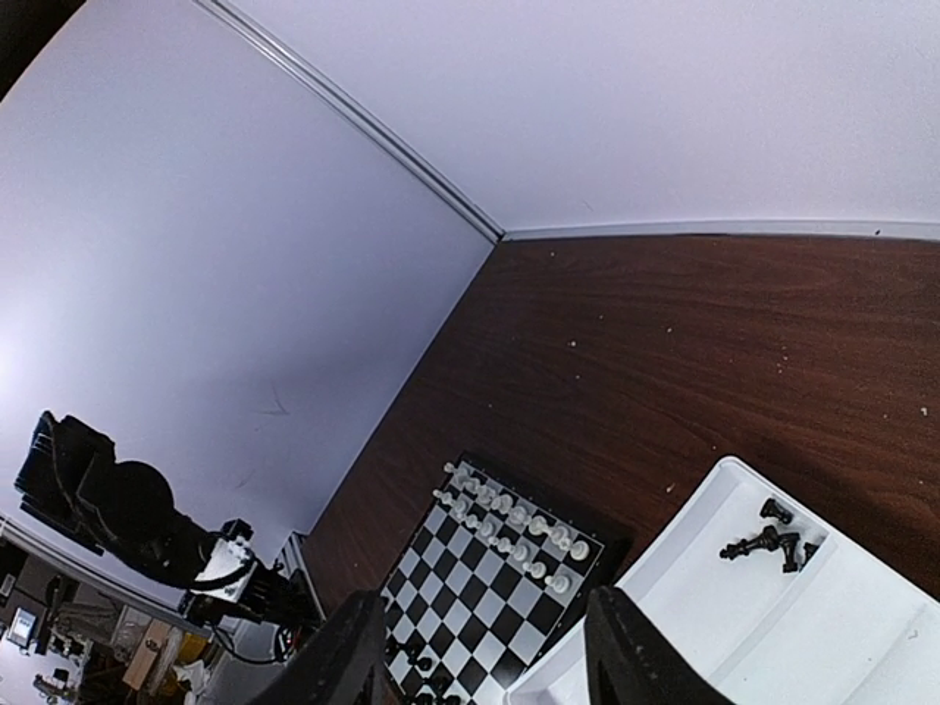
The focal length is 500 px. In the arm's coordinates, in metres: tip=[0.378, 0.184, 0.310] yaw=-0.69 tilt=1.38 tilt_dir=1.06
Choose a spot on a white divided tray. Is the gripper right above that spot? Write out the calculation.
White divided tray: at (840, 630)
Spot straight below the gripper: (791, 688)
Error right in the image ≈ 0.043 m
Error up in the image ≈ 0.024 m
Image right, in the arm's axes = (cos(yaw), sin(yaw)) = (cos(-0.69), sin(-0.69)) = (0.771, -0.637)
Image up, in the arm's axes = (-sin(yaw), cos(yaw)) = (0.637, 0.771)
Move = error right × image right + error up × image up = 0.043 × (0.771, -0.637) + 0.024 × (0.637, 0.771) = (0.048, -0.009) m
Target = tip + move = (0.378, 0.184) + (0.048, -0.009) = (0.426, 0.175) m
Length of the move = √(0.048² + (-0.009)²) = 0.049 m
Lined up (within 0.02 m)? 0.049 ≥ 0.02, so no
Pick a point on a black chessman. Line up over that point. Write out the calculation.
Black chessman: at (765, 542)
Spot straight below the gripper: (791, 688)
Error right in the image ≈ 0.014 m, after correcting for the viewing angle (in raw pixels, the point is left of the landing spot)
Error up in the image ≈ 0.107 m
Image right, in the arm's axes = (cos(yaw), sin(yaw)) = (cos(-0.69), sin(-0.69)) = (0.771, -0.637)
Image up, in the arm's axes = (-sin(yaw), cos(yaw)) = (0.637, 0.771)
Move = error right × image right + error up × image up = 0.014 × (0.771, -0.637) + 0.107 × (0.637, 0.771) = (0.079, 0.074) m
Target = tip + move = (0.378, 0.184) + (0.079, 0.074) = (0.457, 0.258) m
Length of the move = √(0.079² + 0.074²) = 0.108 m
Lined up before the move (within 0.02 m)? 0.108 ≥ 0.02, so no
